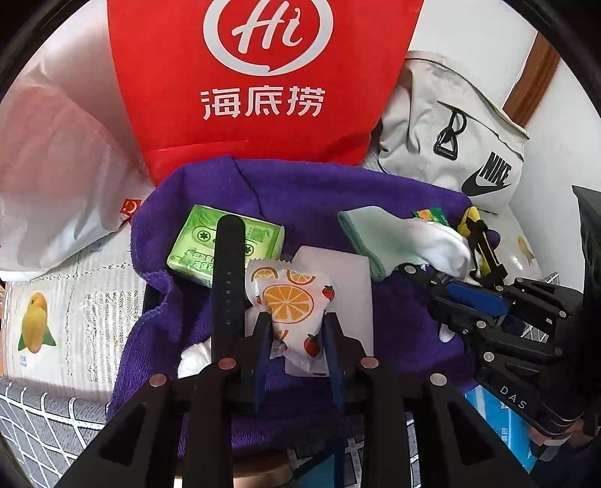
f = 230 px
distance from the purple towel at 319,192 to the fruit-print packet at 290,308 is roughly 132 millimetres
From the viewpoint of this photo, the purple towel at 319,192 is 210 millimetres away.
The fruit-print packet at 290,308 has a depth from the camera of 116 millimetres.
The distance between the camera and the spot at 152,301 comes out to 122 millimetres.
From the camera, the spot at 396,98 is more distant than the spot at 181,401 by 135 millimetres.
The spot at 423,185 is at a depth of 220 millimetres.
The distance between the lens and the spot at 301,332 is 110 millimetres.
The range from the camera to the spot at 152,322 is 110 millimetres.
